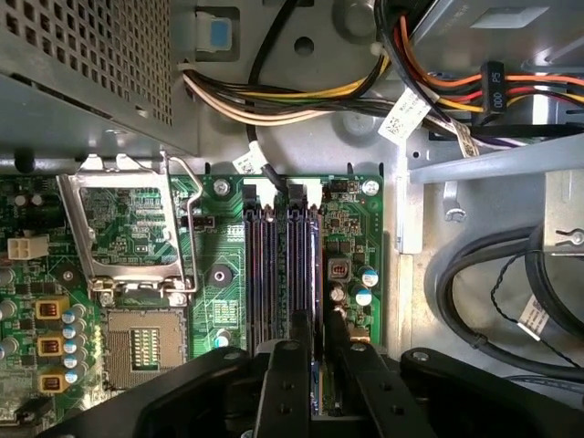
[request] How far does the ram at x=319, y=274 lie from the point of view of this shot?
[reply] Somewhere near 0.166m.
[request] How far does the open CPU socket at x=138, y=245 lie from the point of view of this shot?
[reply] Somewhere near 0.176m.
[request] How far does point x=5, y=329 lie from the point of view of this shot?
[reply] Somewhere near 0.178m.
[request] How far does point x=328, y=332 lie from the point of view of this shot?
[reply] Somewhere near 0.150m.
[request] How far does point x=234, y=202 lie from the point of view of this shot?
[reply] Somewhere near 0.175m.
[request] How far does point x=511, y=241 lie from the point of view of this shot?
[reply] Somewhere near 0.186m.
